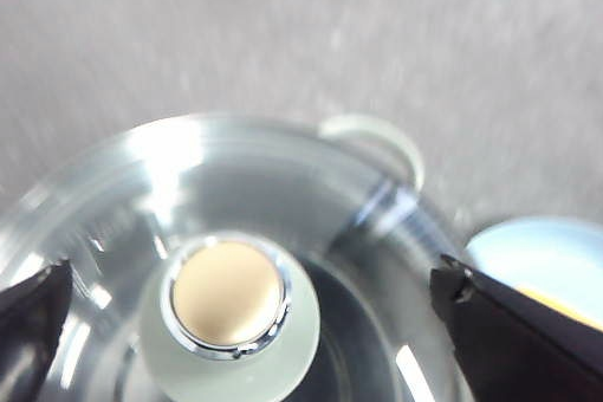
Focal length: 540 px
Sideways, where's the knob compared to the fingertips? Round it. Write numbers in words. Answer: left by one centimetre
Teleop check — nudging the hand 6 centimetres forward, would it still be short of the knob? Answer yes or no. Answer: no
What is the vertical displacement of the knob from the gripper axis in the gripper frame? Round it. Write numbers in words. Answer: down by four centimetres
